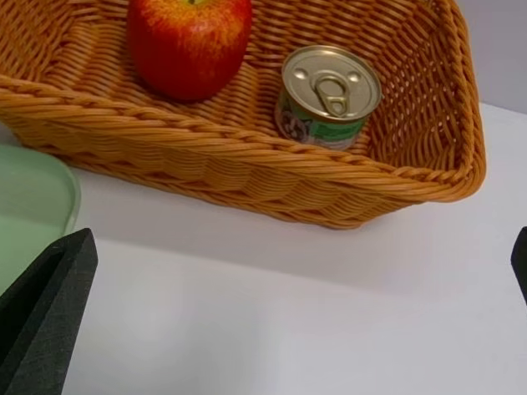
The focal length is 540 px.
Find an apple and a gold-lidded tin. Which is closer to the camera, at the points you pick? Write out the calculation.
Apple: at (190, 5), depth ≈ 31.4 cm
Gold-lidded tin: at (331, 93), depth ≈ 35.1 cm
Compare the depths: 31.4 < 35.1
Closer: apple
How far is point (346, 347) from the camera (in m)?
0.313
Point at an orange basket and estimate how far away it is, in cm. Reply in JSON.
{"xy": [12, 38], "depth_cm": 32.0}
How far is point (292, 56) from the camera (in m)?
0.357
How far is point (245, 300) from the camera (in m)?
0.315
